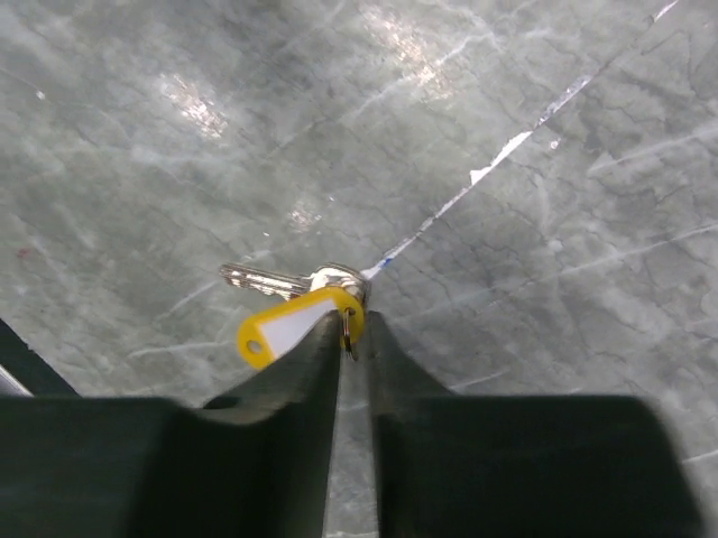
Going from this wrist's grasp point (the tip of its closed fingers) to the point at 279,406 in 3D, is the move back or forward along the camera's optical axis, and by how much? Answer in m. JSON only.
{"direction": "back", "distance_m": 0.077}

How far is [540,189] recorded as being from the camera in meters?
0.138

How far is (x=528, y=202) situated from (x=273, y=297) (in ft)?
0.302

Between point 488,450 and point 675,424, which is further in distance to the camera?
point 675,424

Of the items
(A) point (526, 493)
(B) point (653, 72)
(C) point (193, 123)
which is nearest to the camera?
(A) point (526, 493)

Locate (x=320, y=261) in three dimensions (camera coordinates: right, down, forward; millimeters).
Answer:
(-16, -2, 152)

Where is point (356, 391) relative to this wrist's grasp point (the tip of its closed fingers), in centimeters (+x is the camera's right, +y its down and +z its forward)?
(0.1, 2.7, 1.2)

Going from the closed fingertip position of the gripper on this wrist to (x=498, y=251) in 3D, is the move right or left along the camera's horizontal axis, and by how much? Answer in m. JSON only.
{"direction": "right", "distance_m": 0.048}

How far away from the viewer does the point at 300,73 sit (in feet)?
0.457

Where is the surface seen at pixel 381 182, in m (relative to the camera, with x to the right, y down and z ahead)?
(0.005, -0.028, 0.144)

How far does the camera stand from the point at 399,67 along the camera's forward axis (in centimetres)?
13.5

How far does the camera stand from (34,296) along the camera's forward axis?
0.556 feet

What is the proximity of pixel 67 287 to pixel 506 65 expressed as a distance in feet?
0.571

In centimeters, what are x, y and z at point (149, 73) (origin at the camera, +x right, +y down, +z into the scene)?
(-7.2, -6.4, 14.5)

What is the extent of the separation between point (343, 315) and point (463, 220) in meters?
0.050

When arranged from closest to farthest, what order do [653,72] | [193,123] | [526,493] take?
[526,493], [653,72], [193,123]

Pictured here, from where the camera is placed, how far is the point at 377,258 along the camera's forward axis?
14.9 centimetres

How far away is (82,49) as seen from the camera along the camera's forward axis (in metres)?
0.146

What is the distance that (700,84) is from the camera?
0.126m

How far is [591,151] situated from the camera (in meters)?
0.134

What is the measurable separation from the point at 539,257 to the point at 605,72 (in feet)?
0.190

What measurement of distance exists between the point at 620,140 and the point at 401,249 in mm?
75

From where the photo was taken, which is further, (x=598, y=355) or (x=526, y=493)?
(x=598, y=355)

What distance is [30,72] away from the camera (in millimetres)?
150

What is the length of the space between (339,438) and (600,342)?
0.324ft

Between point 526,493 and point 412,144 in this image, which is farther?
point 412,144

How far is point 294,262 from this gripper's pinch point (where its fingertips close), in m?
0.028
